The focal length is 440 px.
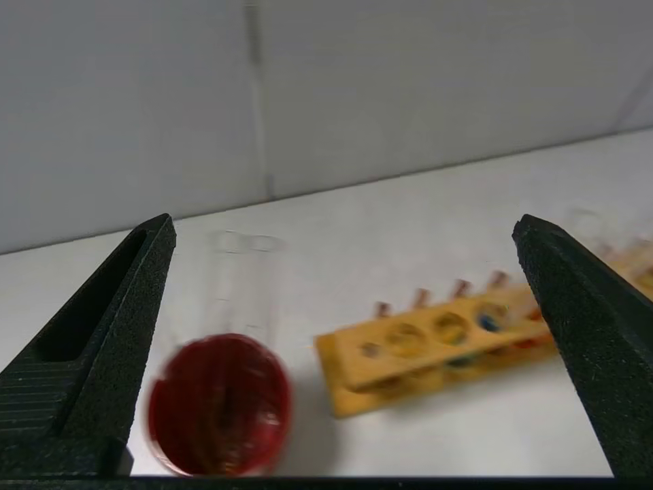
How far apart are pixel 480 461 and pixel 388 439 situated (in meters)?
0.066

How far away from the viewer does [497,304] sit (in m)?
0.288

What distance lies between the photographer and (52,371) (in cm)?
7.1

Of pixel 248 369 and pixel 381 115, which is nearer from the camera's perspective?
pixel 248 369

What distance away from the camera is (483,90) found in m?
0.405

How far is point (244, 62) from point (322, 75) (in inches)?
2.47

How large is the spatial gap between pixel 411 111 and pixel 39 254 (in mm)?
379

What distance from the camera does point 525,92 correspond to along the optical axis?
0.423 meters

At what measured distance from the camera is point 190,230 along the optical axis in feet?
1.403

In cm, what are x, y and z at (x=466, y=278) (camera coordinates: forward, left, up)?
(40.3, -12.6, -3.0)

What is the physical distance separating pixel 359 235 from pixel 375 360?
182 mm

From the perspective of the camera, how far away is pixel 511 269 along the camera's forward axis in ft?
1.346

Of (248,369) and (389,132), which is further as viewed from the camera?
(389,132)

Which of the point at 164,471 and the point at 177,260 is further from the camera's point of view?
the point at 177,260

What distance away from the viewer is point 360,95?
1.220ft

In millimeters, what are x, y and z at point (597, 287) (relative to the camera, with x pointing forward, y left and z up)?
(92, -56, -9)

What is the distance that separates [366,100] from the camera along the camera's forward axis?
37.8cm

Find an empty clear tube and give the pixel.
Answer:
[241, 285]
